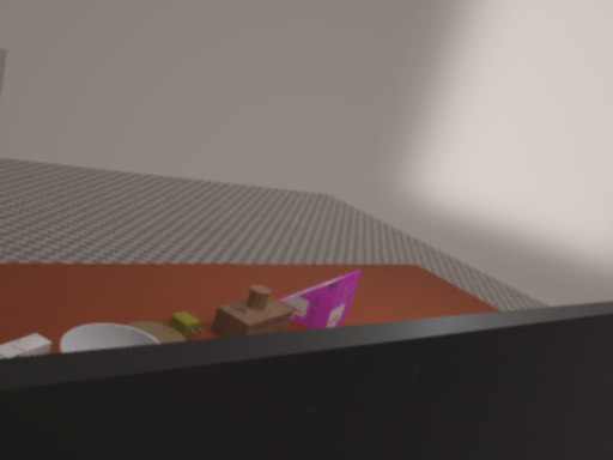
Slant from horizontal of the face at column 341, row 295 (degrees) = 89 deg
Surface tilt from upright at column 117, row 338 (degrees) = 18 deg
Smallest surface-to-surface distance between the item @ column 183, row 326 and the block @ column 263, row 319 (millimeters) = 25 mm
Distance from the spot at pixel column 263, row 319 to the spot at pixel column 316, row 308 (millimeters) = 150 mm
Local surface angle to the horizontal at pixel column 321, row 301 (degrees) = 90 deg
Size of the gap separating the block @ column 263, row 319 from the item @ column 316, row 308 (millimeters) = 55 mm
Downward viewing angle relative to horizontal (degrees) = 14 deg
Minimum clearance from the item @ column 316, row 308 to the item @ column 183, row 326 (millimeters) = 201 mm
